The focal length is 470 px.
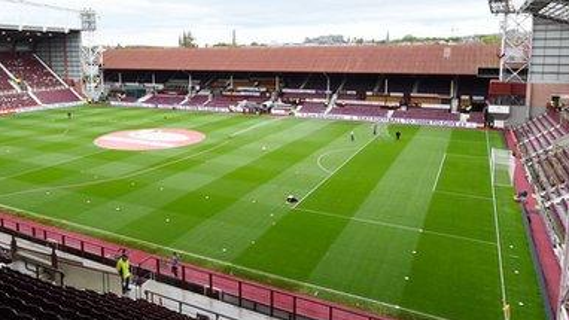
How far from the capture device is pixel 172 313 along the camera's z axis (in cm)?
1106

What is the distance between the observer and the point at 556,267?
1577cm

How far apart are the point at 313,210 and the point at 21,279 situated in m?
12.6

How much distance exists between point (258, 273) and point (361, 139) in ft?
75.7

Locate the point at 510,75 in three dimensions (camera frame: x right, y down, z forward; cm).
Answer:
(2052, -771, 4086)

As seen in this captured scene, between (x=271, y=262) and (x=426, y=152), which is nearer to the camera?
(x=271, y=262)

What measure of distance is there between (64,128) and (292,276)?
32.8 m

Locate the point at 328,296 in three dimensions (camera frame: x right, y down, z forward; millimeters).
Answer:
(1344, 4058, 14223)

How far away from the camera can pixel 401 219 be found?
19.8 metres

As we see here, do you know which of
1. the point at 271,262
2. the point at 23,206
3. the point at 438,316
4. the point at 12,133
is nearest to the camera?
the point at 438,316

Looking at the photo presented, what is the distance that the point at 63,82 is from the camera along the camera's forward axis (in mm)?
62394

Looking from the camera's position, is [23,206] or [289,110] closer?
[23,206]

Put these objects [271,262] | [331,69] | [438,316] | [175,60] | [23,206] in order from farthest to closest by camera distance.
1. [175,60]
2. [331,69]
3. [23,206]
4. [271,262]
5. [438,316]

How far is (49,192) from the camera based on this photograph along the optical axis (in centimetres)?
2376

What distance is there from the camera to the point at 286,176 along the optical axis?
26296mm

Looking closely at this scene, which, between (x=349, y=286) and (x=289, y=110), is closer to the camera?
(x=349, y=286)

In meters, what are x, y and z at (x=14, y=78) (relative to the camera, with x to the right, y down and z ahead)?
(-32.21, -9.95, 58.33)

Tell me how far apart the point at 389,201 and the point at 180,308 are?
1229 cm

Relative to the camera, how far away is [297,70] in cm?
5162

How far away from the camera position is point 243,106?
175 feet

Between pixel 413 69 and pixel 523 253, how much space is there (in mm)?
32249

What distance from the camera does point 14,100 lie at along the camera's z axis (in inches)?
2148

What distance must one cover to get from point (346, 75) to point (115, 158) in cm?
2988
